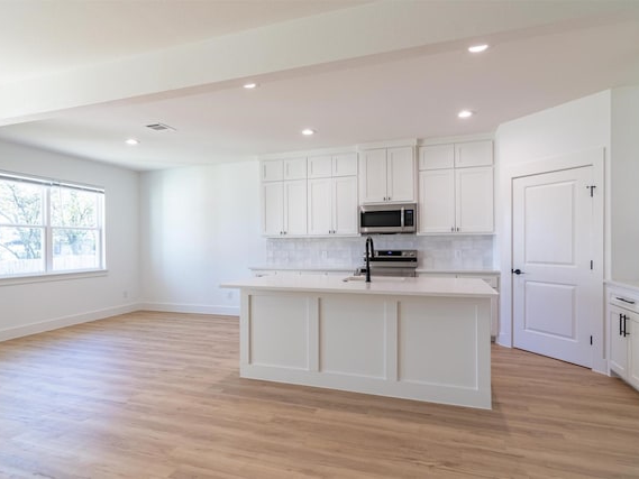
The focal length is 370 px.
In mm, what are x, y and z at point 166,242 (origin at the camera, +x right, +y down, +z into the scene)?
(-2723, 59, 6606)

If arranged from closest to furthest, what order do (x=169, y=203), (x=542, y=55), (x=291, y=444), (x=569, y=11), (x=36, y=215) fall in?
(x=569, y=11) → (x=291, y=444) → (x=542, y=55) → (x=36, y=215) → (x=169, y=203)

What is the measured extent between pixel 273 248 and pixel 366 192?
180 cm

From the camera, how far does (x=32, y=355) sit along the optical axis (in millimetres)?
3995

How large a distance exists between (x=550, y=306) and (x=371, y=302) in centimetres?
218

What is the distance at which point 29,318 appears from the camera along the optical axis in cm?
494

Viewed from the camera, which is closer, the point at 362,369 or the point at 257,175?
the point at 362,369

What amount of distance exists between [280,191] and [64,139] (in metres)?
2.82

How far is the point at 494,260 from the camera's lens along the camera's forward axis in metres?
4.75

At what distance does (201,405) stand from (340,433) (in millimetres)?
1090

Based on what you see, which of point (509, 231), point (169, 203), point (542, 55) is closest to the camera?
point (542, 55)

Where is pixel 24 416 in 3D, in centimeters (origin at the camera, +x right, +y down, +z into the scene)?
(-208, 125, 259)

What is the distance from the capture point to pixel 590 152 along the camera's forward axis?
139 inches

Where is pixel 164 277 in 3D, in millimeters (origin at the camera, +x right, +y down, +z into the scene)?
(-2768, 680, 6617)

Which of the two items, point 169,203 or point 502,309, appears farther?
point 169,203

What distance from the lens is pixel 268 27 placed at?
2.28 metres

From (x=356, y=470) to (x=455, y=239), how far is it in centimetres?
368

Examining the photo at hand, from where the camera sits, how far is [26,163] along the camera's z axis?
4.91 metres

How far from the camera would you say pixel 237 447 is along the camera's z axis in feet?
7.24

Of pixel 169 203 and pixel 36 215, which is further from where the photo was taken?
pixel 169 203

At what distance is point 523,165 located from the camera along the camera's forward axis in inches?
163

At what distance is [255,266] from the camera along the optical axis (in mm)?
5655

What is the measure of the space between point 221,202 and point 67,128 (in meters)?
2.52
